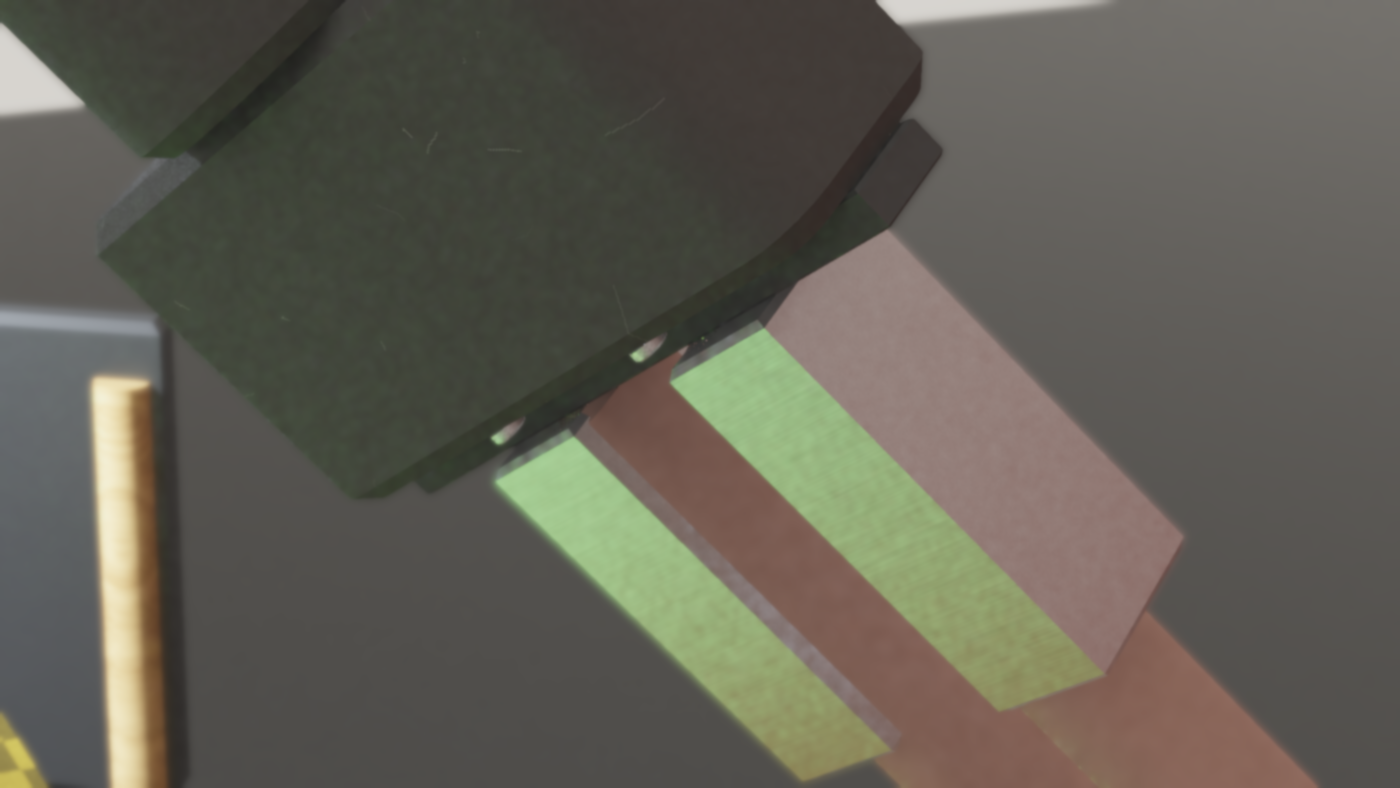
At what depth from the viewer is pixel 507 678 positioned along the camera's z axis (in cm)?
313.4

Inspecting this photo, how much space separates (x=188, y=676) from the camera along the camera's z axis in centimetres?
312.2

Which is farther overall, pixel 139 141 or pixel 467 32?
pixel 139 141

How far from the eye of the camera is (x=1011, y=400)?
1.252 feet

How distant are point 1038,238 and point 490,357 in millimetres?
4171

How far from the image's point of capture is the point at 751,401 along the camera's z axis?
37.5 cm

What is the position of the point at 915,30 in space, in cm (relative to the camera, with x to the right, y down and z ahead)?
(38.6, -65.0, 564.9)

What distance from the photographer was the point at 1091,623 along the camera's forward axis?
1.239 feet

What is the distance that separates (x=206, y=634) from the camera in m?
3.214

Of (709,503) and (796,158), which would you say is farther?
(709,503)

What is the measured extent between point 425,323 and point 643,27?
63mm

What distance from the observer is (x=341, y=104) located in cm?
36.4

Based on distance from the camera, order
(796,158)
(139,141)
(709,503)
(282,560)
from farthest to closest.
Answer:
1. (282,560)
2. (709,503)
3. (139,141)
4. (796,158)

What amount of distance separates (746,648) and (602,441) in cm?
3.5

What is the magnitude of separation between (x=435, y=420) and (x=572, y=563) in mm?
3011

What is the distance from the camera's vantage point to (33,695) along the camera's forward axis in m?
1.636

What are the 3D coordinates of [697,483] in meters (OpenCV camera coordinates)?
(0.000, 0.012, 0.406)

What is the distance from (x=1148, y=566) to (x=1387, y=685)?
2861 millimetres

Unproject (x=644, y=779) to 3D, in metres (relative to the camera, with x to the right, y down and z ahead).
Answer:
(-0.052, 0.359, 2.939)

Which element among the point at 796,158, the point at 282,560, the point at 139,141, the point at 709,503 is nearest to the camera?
the point at 796,158

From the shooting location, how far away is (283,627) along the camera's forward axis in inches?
127.33
